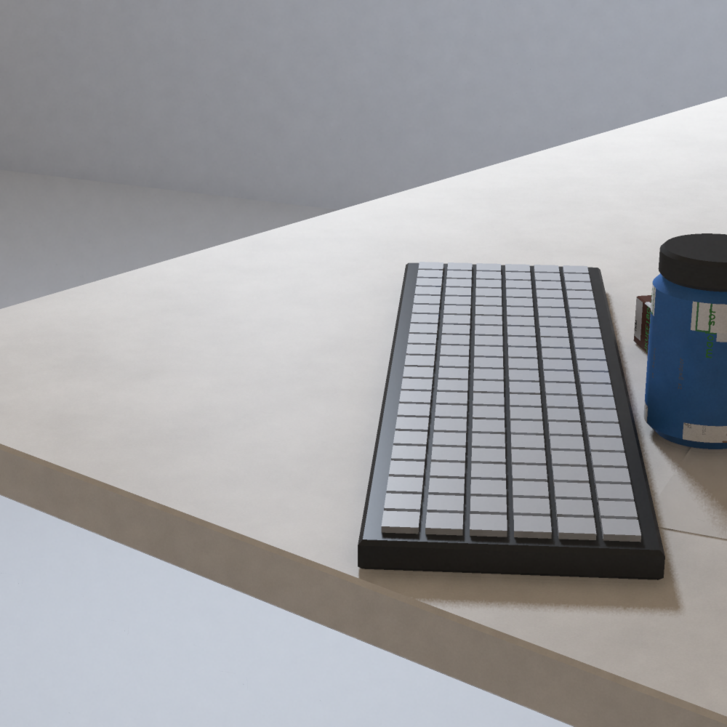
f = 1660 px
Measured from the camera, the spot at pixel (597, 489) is 754 mm away.
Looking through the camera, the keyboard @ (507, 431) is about 828 mm away.
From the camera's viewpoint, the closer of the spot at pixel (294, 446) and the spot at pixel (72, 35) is the spot at pixel (294, 446).
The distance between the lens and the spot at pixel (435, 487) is 755 mm.
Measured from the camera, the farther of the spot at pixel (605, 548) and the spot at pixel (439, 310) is the spot at pixel (439, 310).
